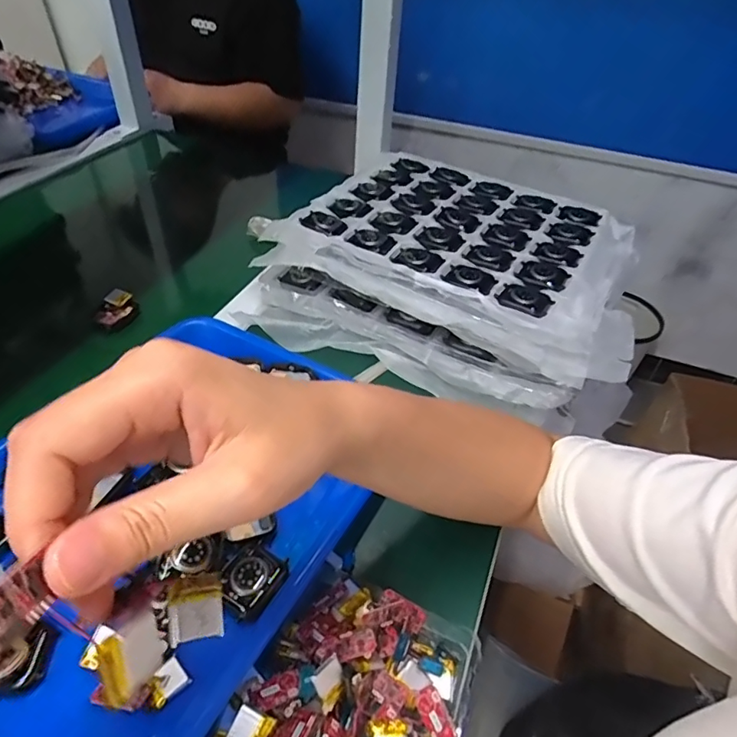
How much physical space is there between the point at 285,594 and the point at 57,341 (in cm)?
76.1

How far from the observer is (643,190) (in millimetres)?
919

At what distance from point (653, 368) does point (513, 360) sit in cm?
91.8

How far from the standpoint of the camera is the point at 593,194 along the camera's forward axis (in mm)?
968

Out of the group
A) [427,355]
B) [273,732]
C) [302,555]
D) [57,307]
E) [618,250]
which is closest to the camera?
[273,732]

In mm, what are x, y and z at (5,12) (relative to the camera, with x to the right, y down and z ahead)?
(-899, -882, 1292)

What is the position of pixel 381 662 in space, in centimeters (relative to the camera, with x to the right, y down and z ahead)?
(0.8, 16.9, 30.1)

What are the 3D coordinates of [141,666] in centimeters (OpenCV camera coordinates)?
(-6.5, 8.5, 14.8)

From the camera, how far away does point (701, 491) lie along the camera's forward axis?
10.12 inches

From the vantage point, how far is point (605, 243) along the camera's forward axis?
1.700 ft

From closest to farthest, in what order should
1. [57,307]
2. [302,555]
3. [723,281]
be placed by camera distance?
[302,555], [57,307], [723,281]

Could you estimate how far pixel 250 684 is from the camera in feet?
0.937

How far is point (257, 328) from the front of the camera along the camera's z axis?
0.491 meters

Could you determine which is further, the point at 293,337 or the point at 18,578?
the point at 293,337

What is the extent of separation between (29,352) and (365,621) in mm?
794

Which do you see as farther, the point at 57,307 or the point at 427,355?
the point at 57,307

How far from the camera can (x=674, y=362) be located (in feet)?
3.877

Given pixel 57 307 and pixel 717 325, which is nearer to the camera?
pixel 57 307

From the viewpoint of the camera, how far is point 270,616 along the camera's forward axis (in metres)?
0.316

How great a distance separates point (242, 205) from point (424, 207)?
75.7 cm

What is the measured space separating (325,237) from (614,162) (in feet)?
2.159

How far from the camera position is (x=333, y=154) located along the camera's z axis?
113.5 cm

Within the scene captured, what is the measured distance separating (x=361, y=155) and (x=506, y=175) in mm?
450
